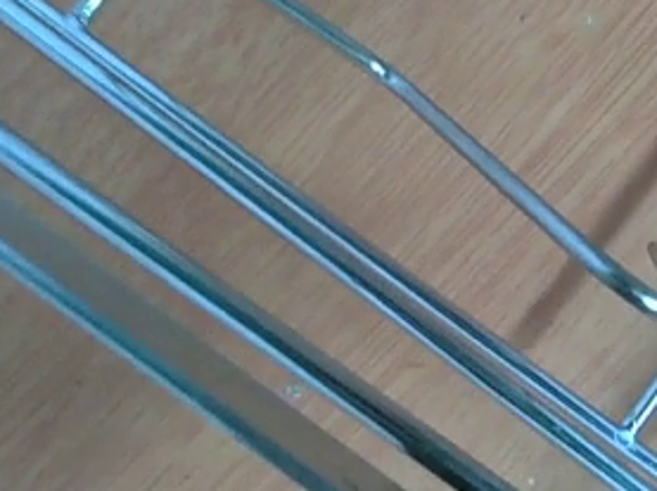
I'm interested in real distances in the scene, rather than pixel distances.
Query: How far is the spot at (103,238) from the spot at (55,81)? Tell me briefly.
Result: roughly 3.1 cm
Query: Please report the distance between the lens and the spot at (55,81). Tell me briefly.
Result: Roughly 17.9 cm from the viewpoint.
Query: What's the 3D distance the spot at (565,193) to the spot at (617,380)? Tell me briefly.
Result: Looks like 3.6 cm.
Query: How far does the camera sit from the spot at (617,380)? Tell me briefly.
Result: I'd say 16.7 cm.
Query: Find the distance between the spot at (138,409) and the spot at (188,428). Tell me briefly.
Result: About 1.0 cm.
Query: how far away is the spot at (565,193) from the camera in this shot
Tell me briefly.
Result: The spot at (565,193) sits about 16.9 cm away.
